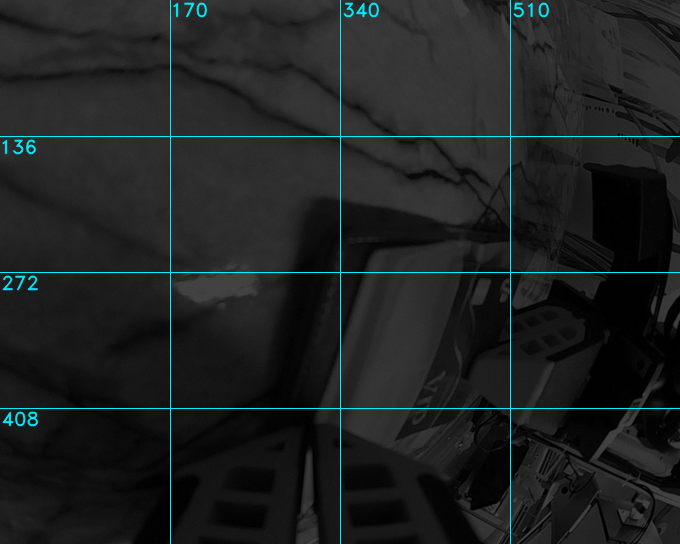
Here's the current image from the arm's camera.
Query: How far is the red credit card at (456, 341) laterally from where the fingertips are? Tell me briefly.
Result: 6.5 cm right.
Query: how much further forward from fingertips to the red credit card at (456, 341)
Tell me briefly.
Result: The red credit card at (456, 341) is 3.6 cm ahead.
